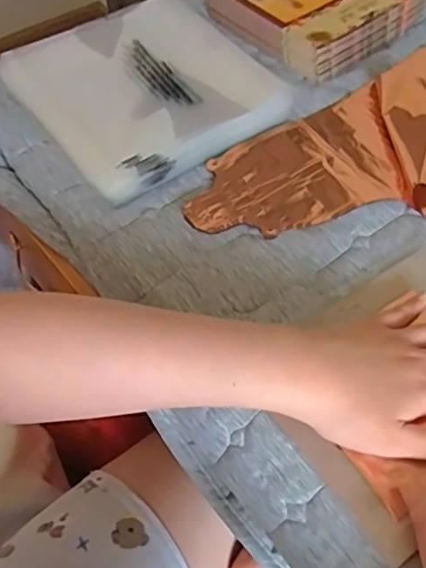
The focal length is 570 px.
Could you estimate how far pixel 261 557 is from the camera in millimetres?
503

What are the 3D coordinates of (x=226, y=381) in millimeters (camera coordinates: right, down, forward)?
(9, 60, 347)

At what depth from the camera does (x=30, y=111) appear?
1.846 ft

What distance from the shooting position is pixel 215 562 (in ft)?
1.93

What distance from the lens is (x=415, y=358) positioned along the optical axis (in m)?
0.38

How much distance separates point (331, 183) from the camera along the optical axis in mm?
523

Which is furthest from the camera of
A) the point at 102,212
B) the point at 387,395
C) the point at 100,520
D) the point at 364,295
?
the point at 100,520

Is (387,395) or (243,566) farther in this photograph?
(243,566)

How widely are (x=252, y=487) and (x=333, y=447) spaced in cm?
7.1

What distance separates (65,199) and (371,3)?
0.40 meters

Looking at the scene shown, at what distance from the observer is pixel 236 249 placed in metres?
0.47

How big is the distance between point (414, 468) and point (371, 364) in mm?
81

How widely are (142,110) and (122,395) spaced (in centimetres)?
29.9

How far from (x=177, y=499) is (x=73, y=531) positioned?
113 millimetres

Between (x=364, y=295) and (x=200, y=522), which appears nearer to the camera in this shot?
(x=364, y=295)

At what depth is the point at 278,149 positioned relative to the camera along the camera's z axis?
1.760 ft

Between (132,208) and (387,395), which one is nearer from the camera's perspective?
(387,395)

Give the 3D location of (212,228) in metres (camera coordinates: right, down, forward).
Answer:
(0.000, -0.047, 0.486)

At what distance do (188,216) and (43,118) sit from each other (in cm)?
18.1

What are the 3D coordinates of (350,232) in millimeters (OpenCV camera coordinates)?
(118, -44, 486)

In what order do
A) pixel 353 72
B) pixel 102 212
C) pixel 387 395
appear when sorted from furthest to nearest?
pixel 353 72
pixel 102 212
pixel 387 395

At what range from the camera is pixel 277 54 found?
0.61m

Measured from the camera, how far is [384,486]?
0.37 m
